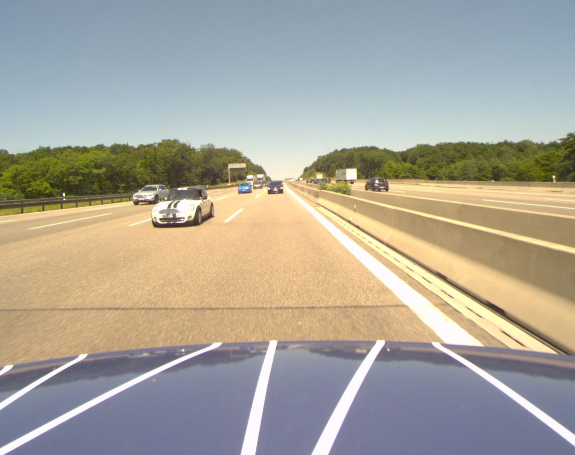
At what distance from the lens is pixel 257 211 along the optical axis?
16820 mm

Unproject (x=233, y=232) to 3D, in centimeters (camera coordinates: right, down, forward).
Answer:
(-180, 11, 1045)

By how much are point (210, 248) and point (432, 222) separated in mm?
5962

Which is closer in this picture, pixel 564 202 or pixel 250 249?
pixel 250 249

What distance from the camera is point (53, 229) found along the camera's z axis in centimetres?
1233

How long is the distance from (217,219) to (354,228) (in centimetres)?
665

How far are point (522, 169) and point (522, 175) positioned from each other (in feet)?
6.21

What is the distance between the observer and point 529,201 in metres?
18.2

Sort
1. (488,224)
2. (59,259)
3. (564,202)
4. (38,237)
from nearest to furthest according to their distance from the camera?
(488,224) → (59,259) → (38,237) → (564,202)

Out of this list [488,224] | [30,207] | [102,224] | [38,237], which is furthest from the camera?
[30,207]

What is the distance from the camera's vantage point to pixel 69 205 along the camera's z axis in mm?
26890

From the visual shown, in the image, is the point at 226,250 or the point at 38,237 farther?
the point at 38,237

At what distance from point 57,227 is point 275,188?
79.6 ft

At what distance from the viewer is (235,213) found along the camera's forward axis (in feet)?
53.9

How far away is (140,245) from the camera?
8.58 meters

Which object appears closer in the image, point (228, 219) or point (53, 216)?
point (228, 219)

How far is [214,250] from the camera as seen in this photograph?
7.75 m

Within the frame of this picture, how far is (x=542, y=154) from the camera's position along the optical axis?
80.6 m

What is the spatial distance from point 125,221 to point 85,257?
24.3ft

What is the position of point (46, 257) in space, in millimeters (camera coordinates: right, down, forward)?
(-5785, 685, 7488)

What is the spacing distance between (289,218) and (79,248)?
7.08 m

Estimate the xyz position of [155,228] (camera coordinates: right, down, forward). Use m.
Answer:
(-4.78, 0.01, 11.31)

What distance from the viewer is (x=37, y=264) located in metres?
6.74
